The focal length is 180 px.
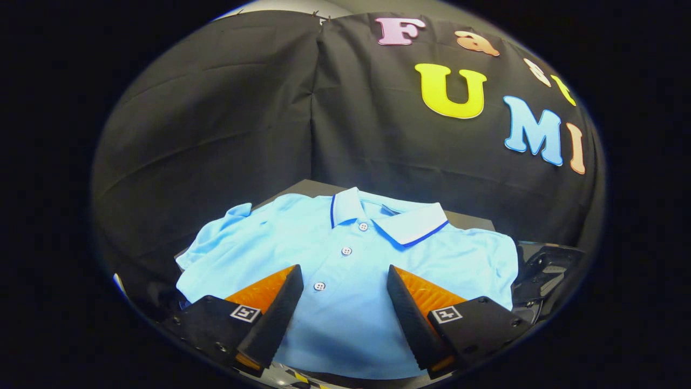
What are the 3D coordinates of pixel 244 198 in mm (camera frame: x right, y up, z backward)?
(-440, 19, -636)

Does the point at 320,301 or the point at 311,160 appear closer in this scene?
the point at 320,301

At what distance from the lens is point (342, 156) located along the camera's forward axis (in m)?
0.78

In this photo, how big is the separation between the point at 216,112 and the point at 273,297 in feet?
2.32

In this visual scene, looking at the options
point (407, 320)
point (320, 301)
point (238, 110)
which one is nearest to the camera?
point (407, 320)

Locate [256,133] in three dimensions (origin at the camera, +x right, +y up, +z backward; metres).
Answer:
(-0.372, 0.309, -0.578)

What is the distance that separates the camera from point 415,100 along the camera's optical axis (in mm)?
592

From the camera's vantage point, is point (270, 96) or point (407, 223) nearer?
point (407, 223)

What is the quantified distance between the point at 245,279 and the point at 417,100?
82.6cm

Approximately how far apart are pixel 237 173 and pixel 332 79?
24.79 inches

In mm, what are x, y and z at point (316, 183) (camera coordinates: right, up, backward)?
(-72, 45, -364)

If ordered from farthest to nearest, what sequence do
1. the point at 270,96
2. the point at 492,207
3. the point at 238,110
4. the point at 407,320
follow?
the point at 492,207, the point at 270,96, the point at 238,110, the point at 407,320

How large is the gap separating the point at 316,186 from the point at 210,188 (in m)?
0.49

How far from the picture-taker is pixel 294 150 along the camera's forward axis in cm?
72.6

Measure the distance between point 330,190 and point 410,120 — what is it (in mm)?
554

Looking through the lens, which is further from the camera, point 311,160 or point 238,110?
point 311,160

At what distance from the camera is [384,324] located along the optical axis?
98mm

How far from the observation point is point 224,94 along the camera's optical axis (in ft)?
1.32

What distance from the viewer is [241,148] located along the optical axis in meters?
0.56

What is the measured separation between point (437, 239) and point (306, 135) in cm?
74.4

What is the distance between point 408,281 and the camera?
115 millimetres

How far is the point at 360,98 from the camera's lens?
64.1 centimetres

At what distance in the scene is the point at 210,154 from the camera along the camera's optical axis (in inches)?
18.56
